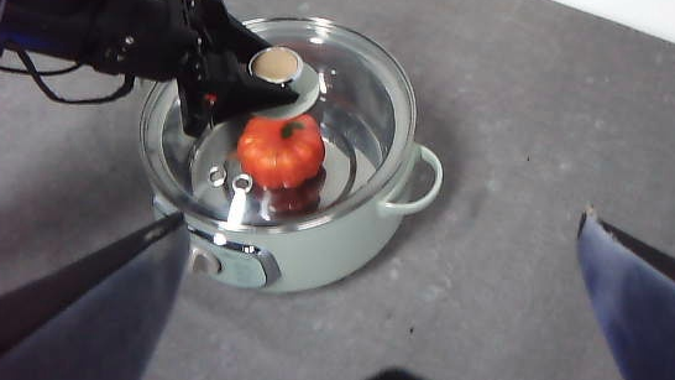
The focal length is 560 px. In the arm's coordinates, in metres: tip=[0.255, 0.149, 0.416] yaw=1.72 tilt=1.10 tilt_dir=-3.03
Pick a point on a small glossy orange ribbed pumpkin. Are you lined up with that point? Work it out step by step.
Small glossy orange ribbed pumpkin: pixel (282, 150)
Going straight down, the gripper lands: below the image
Gap right in the image: about -0.068 m
Gap up in the image: about 0.246 m
Image right, in the arm's axes = (cos(yaw), sin(yaw)) = (cos(1.72), sin(1.72)) = (-0.149, 0.989)
Image up, in the arm's axes = (-sin(yaw), cos(yaw)) = (-0.989, -0.149)
Move = gap right * image right + gap up * image up = -0.068 * (-0.149, 0.989) + 0.246 * (-0.989, -0.149) = (-0.233, -0.104) m
New position = tip + move = (0.255, 0.149) + (-0.233, -0.104) = (0.022, 0.045) m
Distance to move = sqrt((-0.233)^2 + (-0.104)^2) = 0.255 m
Lined up (within 0.02 m)? 0.255 >= 0.02, so no
